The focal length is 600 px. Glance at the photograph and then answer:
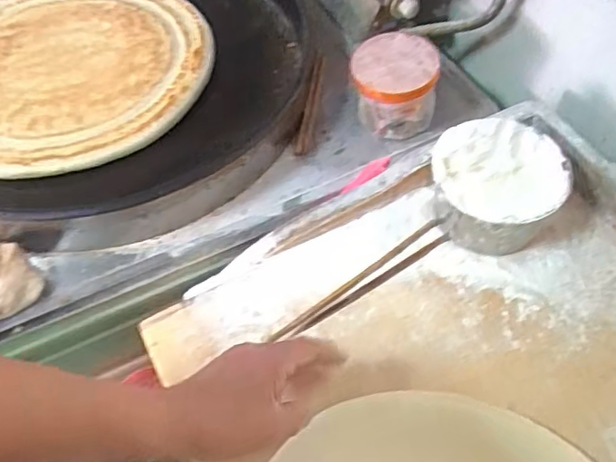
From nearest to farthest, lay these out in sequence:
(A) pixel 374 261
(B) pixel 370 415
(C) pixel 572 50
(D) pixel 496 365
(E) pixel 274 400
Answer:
(E) pixel 274 400 → (B) pixel 370 415 → (D) pixel 496 365 → (A) pixel 374 261 → (C) pixel 572 50

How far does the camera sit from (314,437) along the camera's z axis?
0.493 metres

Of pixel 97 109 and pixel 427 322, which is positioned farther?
pixel 97 109

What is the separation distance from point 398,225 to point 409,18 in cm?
29.6

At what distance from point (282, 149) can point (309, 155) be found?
0.130 ft

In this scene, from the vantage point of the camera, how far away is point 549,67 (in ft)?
2.410

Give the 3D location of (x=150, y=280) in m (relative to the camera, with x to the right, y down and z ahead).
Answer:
(-0.166, 0.052, 0.631)

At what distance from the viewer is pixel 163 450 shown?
15.10 inches

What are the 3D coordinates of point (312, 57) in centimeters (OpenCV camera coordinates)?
(0.5, -22.2, 76.1)

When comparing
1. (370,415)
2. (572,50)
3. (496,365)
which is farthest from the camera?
(572,50)

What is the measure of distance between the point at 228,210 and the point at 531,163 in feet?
1.073

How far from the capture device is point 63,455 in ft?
1.172

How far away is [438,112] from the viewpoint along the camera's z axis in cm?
74.5

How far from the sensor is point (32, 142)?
2.262 feet

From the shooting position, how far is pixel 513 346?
56.6 cm

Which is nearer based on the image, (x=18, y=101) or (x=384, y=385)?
(x=384, y=385)

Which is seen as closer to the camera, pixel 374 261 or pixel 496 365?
pixel 496 365

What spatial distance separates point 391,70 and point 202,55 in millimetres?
249

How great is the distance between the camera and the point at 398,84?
0.657 meters

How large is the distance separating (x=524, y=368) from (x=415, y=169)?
22.7 cm

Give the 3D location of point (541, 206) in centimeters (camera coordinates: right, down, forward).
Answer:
(22.0, -2.3, 56.2)

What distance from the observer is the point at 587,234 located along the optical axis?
0.630 metres

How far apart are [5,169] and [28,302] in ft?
0.541
